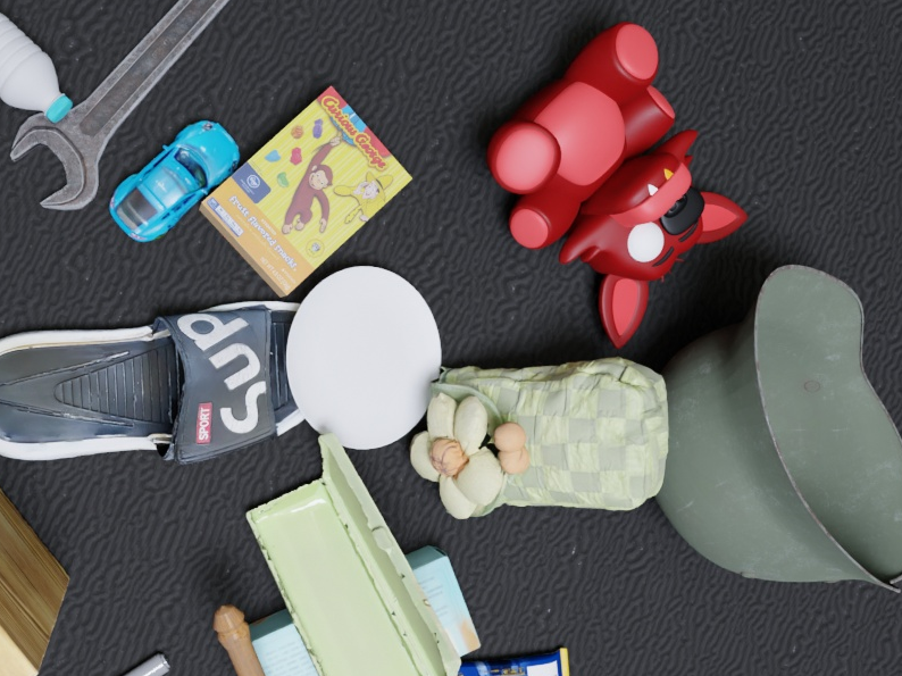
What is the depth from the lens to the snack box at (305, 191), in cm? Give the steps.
Edges: (238, 253), (372, 131)
Actual size across the line of sight: about 13.3 cm
Size in pixels = sqrt((372 - 238)^2 + (253 - 131)^2) = 181 px
Focal length: about 1040 px
Depth = focal length * actual size / size in pixels = 1040 * 13.3 / 181 = 76.4 cm
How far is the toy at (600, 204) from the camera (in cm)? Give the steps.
Edges: (572, 60), (733, 233)
Actual size across the line of sight: about 17.7 cm
Size in pixels = sqrt((733 - 572)^2 + (233 - 60)^2) = 236 px
Depth = focal length * actual size / size in pixels = 1040 * 17.7 / 236 = 78.0 cm
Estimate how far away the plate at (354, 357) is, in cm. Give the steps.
Edges: (363, 265), (363, 450)
Actual size across the line of sight: about 13.8 cm
Size in pixels = 450 - 265 = 185 px
Depth = focal length * actual size / size in pixels = 1040 * 13.8 / 185 = 77.6 cm
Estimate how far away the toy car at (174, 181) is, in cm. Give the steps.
Edges: (121, 228), (229, 134)
Actual size across the line of sight: about 10.3 cm
Size in pixels = sqrt((229 - 121)^2 + (228 - 134)^2) = 143 px
Depth = focal length * actual size / size in pixels = 1040 * 10.3 / 143 = 74.9 cm
